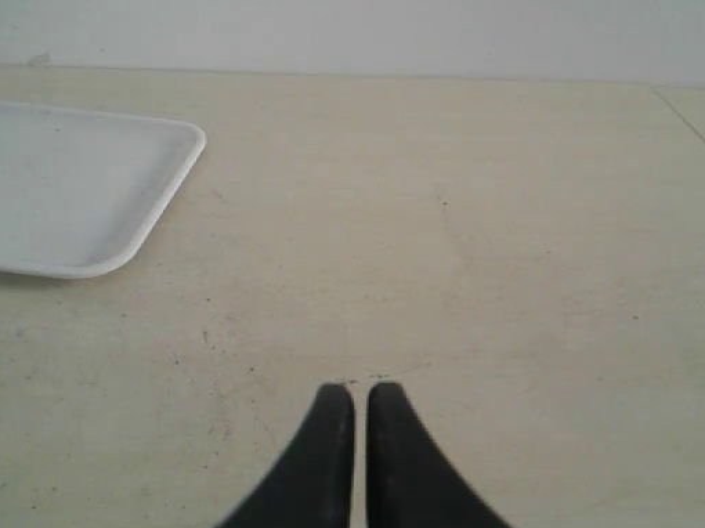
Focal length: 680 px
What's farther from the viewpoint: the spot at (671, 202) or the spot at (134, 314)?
The spot at (671, 202)

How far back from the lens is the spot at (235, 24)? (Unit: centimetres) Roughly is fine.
64 centimeters

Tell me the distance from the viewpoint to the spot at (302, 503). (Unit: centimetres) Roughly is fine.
8 centimeters

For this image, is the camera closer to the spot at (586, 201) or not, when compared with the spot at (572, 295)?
No

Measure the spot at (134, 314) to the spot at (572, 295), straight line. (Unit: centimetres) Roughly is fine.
26 centimeters

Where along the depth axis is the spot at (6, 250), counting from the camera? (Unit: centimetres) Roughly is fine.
42 centimeters

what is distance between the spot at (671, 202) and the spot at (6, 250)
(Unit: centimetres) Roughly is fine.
45 centimeters

